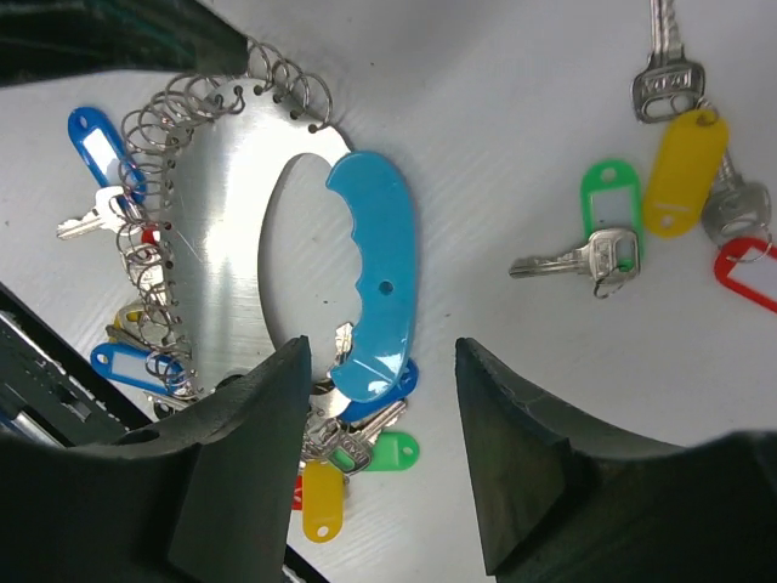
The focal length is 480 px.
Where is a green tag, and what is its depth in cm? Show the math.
Position in the image: (611, 197)
Opposite edges: (583, 212), (641, 208)
Apparent size = √((641 - 583)² + (212 - 208)²) = 58 px
True size ≈ 2.2 cm
Distance = focal length × true size / apparent size = 480 × 2.2 / 58 = 18.2 cm
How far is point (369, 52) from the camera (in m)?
0.19
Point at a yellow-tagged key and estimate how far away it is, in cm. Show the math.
Position in the image: (695, 142)
Opposite edges: (662, 236), (706, 109)
Apparent size = √((706 - 662)² + (236 - 109)²) = 134 px
True size ≈ 4.9 cm
Distance = focal length × true size / apparent size = 480 × 4.9 / 134 = 17.6 cm
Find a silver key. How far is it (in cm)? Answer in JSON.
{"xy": [668, 90], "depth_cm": 17.5}
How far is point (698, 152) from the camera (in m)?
0.18
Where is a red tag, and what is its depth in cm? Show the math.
Position in the image: (754, 279)
Opposite edges: (741, 294), (767, 243)
Apparent size = √((767 - 741)² + (294 - 243)²) = 57 px
True size ≈ 2.2 cm
Distance = focal length × true size / apparent size = 480 × 2.2 / 57 = 18.5 cm
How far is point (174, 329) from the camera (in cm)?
24.5
